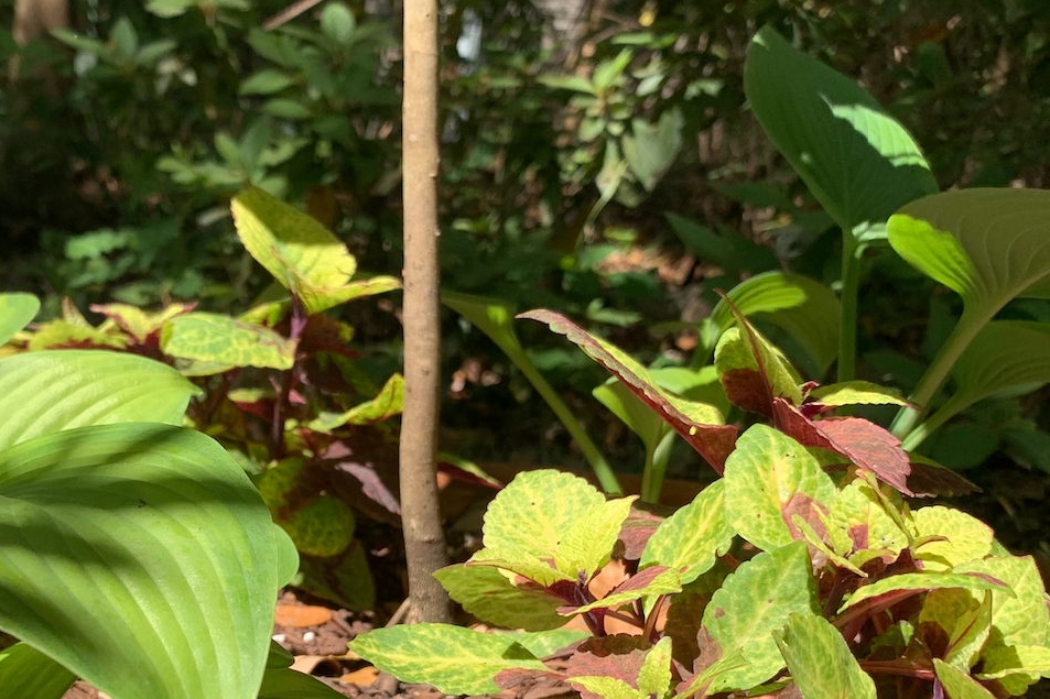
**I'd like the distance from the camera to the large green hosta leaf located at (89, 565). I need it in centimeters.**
Around 44 cm.

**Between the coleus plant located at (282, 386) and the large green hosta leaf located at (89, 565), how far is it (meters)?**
Around 0.32 m.

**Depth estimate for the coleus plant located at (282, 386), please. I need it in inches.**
Around 29 in.

